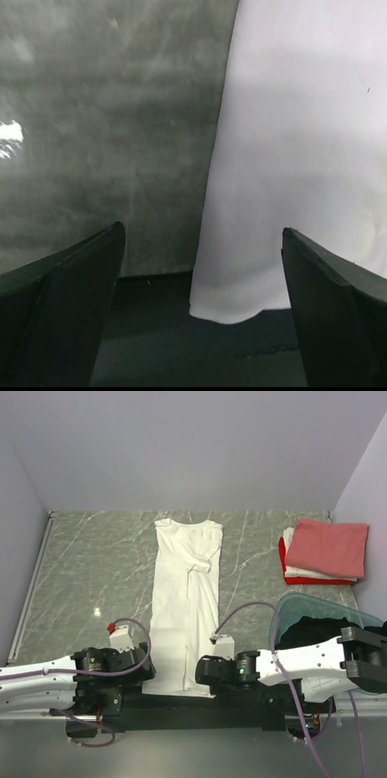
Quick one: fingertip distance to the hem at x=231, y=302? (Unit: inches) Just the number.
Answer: 2.4
